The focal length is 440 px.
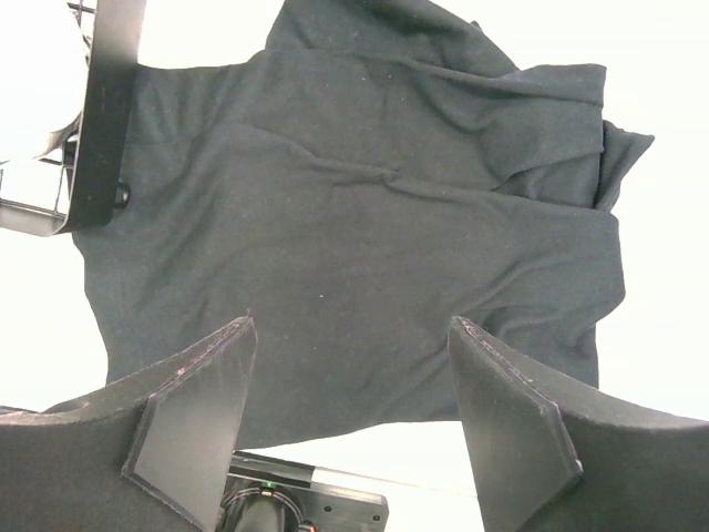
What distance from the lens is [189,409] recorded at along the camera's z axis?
3.64 inches

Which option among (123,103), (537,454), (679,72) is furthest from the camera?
(679,72)

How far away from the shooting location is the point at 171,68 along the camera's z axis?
0.276m

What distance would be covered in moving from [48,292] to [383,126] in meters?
0.263

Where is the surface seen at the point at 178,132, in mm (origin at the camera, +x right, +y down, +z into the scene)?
(-114, -90, 281)

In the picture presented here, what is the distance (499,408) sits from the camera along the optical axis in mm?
100

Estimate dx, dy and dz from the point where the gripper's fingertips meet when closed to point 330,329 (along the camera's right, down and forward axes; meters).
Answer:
(-0.015, 0.021, 0.151)

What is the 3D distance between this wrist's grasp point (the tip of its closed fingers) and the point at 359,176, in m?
0.153

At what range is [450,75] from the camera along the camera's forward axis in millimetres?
236

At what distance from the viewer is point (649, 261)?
1.000 feet

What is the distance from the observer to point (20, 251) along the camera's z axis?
302 mm

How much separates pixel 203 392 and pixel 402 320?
209mm

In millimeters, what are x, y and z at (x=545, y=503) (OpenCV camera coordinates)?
(34, 41, 76)

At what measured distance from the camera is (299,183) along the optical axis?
285 millimetres

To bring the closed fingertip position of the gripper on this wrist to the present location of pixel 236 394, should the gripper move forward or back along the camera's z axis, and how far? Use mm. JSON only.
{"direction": "back", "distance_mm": 22}

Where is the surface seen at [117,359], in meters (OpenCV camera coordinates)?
(-0.170, 0.064, 0.310)

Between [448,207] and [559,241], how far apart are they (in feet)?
0.234

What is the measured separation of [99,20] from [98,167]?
0.076 meters

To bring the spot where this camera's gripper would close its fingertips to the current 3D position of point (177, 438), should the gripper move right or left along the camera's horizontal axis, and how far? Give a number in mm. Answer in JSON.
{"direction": "left", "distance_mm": 34}

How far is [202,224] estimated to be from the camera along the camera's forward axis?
0.950 ft

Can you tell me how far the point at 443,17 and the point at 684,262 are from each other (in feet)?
0.778

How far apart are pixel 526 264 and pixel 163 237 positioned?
240 mm

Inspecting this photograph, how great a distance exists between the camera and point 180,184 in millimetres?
288

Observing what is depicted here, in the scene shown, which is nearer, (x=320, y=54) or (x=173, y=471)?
(x=173, y=471)

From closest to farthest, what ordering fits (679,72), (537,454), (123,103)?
(537,454), (123,103), (679,72)

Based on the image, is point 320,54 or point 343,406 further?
point 343,406

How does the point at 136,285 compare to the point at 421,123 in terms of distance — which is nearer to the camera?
the point at 421,123
